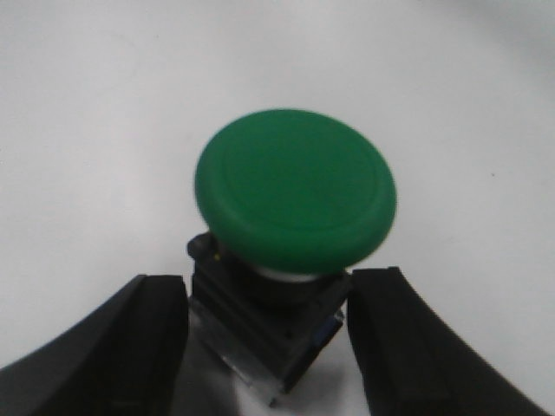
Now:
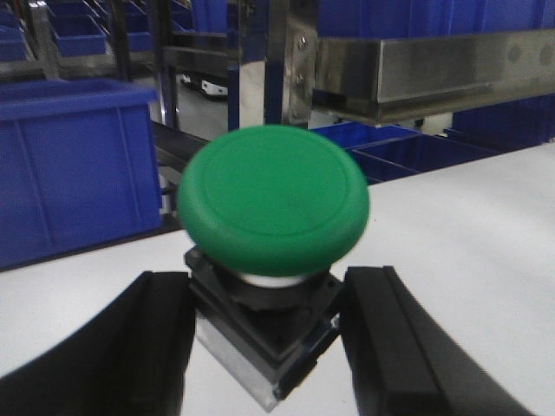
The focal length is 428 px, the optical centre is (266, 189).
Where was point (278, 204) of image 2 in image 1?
moved
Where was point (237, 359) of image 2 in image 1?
moved
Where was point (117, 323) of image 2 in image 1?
on the gripper
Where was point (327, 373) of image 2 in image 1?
[469, 146]
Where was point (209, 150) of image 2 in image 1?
moved
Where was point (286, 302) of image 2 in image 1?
on the gripper
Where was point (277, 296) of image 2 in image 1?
on the gripper
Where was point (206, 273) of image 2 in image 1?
on the gripper
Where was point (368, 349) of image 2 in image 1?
on the gripper
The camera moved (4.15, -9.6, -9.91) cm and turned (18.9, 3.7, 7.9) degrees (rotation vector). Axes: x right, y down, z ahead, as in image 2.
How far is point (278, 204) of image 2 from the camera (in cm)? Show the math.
Match in image 1: it moved, so can't triangulate
Depth by eye ≈ 8.8 cm
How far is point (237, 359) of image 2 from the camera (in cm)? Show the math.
Match in image 1: it moved, so can't triangulate
Depth by eye ≈ 11.1 cm
